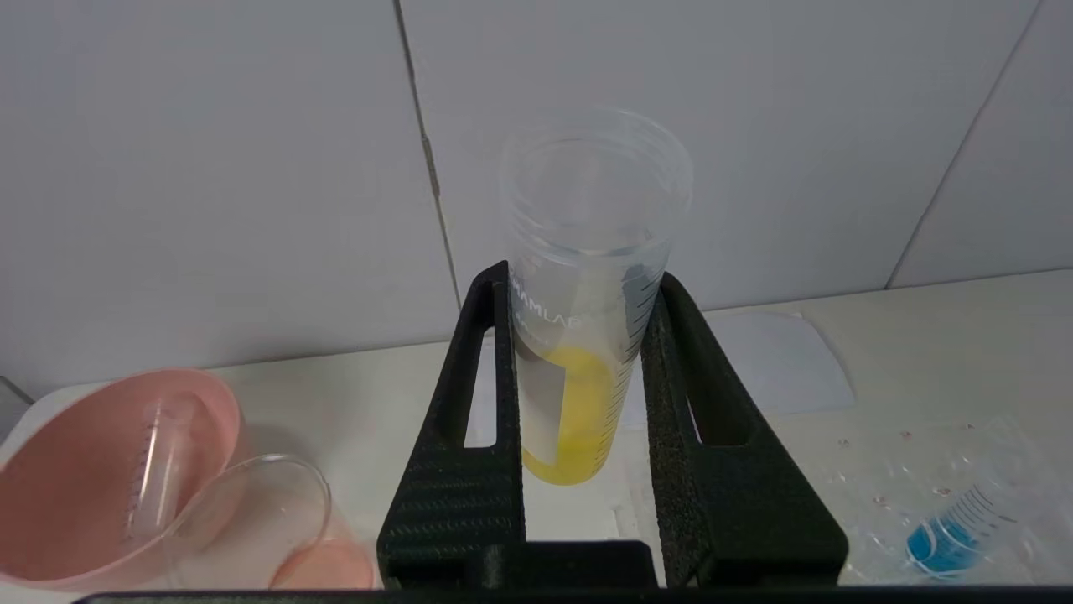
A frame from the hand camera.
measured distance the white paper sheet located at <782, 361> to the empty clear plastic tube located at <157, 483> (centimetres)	48.5
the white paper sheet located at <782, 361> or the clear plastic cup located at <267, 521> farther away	white paper sheet
